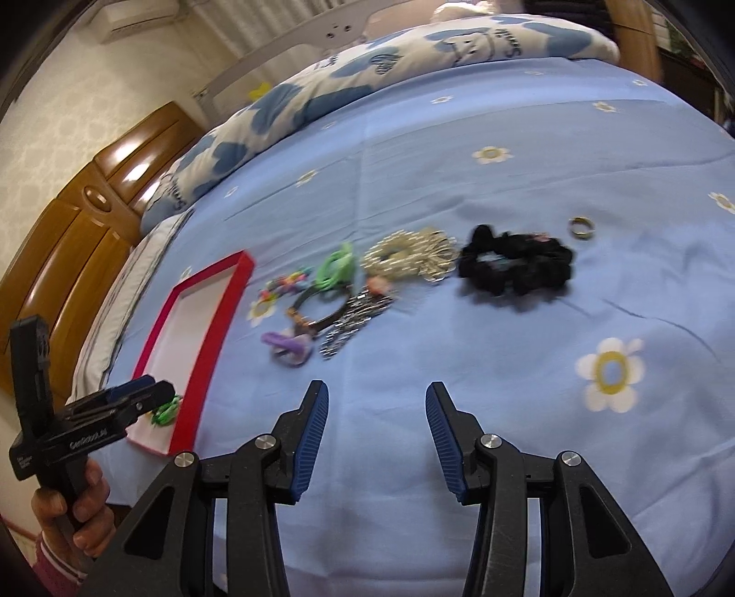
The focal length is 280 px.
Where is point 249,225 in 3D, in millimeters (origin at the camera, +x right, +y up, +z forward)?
(-227, 165, 466)

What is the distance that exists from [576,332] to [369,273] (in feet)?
0.563

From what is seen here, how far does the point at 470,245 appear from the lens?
0.648ft

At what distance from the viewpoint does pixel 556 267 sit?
157 mm

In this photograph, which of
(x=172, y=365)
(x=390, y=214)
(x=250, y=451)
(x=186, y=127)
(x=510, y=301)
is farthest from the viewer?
(x=186, y=127)

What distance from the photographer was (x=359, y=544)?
0.410ft

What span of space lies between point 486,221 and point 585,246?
0.312 ft

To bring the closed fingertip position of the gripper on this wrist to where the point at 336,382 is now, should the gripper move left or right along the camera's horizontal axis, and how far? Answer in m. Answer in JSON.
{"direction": "left", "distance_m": 0.029}

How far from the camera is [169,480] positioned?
0.053 meters

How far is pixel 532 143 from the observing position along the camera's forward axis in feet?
0.912

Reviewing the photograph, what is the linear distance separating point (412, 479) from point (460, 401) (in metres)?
0.054

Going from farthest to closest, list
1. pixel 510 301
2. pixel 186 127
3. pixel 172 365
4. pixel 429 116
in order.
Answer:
pixel 186 127 > pixel 429 116 > pixel 172 365 > pixel 510 301

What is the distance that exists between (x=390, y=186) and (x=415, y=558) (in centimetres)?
37.1

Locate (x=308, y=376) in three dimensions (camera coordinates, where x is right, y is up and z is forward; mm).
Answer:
(-53, -49, 222)

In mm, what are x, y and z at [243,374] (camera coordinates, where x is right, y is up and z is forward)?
(-128, -58, 254)

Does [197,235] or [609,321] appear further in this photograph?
[197,235]

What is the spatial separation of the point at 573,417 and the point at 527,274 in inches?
3.71

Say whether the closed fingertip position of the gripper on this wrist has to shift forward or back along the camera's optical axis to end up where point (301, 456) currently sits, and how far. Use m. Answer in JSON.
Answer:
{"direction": "back", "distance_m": 0.052}

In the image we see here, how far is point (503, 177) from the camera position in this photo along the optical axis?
0.863 feet

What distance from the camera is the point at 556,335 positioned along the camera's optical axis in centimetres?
15.2

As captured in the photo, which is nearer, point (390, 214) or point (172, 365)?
point (390, 214)

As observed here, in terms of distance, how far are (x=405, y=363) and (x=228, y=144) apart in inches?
38.34

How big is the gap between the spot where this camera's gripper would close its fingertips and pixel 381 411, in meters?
0.054

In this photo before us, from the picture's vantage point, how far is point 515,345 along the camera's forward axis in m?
0.163

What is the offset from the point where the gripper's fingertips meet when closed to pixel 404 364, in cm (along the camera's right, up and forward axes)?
(2.0, 0.3, 6.2)

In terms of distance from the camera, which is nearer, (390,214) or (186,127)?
(390,214)

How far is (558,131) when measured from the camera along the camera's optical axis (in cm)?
27.3
